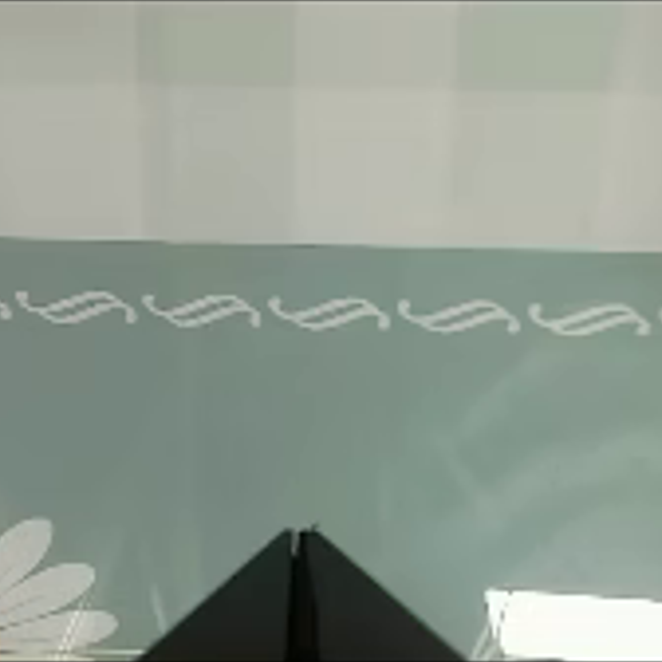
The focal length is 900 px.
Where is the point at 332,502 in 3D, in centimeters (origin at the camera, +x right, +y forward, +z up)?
(0.1, 28.2, -5.4)

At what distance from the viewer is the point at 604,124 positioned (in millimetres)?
244

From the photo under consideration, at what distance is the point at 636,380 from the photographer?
26.9cm

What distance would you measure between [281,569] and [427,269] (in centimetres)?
11.6

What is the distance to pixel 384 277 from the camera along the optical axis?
259 mm

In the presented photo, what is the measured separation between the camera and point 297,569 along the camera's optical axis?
0.557 feet

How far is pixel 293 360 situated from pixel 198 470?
0.05m

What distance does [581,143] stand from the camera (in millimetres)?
245

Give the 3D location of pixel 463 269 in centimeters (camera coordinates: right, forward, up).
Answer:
(3.7, 25.7, 1.7)

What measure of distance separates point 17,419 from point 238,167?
4.14 inches

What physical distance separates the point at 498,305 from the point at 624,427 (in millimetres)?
54

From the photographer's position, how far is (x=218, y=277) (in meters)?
0.26

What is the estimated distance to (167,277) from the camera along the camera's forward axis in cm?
26.0

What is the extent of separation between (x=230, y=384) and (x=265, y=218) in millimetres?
52

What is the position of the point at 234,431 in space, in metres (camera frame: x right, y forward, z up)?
(-0.030, 0.275, -0.031)

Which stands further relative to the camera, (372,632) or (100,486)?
(100,486)

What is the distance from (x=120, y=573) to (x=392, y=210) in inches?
5.80

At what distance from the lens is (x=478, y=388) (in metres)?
0.27

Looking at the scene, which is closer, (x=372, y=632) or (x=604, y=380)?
(x=372, y=632)

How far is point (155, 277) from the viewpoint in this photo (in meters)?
0.26
